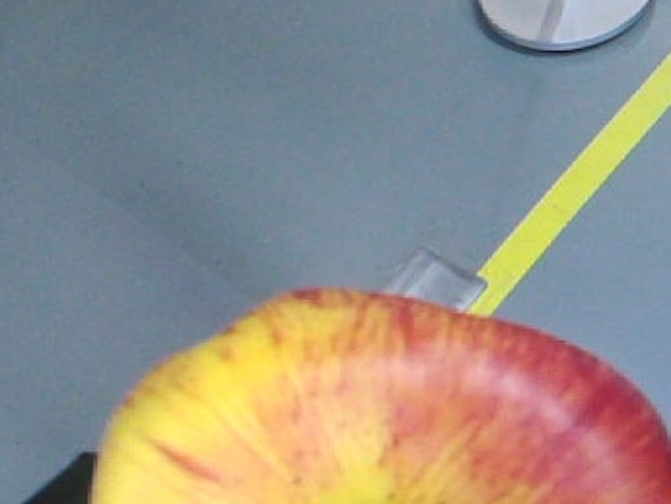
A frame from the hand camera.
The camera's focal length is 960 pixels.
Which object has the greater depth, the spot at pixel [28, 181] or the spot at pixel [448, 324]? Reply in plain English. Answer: The spot at pixel [28, 181] is further away.
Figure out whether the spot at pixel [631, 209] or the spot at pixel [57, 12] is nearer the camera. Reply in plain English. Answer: The spot at pixel [631, 209] is nearer.
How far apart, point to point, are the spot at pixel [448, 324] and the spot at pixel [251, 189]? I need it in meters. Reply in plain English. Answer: Close to 1.39 metres.
